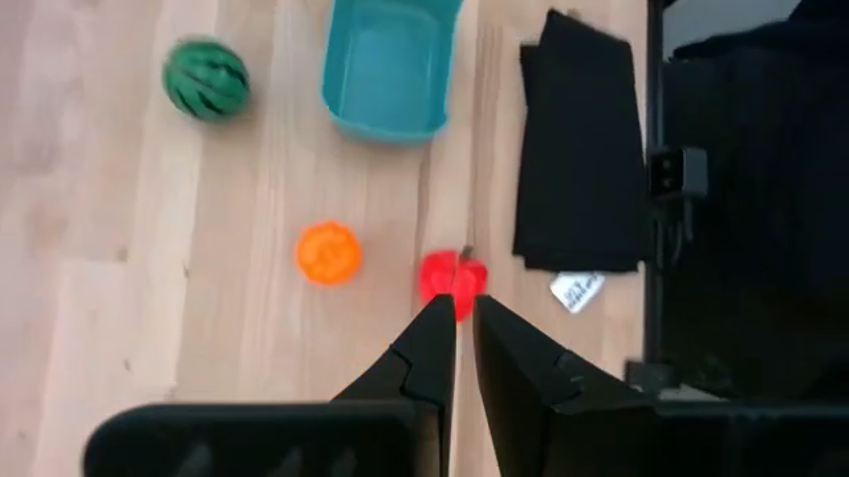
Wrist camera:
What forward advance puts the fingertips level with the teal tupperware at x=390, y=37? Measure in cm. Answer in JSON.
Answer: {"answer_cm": 34.1}
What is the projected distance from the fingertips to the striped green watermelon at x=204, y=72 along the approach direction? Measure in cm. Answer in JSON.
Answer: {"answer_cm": 23.7}
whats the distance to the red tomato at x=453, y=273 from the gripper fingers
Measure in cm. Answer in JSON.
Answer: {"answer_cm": 23.4}
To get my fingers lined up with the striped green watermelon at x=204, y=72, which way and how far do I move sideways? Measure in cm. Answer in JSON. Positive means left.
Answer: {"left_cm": 17.3}
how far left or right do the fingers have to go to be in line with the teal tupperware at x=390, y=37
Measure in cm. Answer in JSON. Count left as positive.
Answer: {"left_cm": 4.6}
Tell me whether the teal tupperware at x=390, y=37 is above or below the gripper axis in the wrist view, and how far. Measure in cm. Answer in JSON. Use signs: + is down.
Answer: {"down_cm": -9.9}
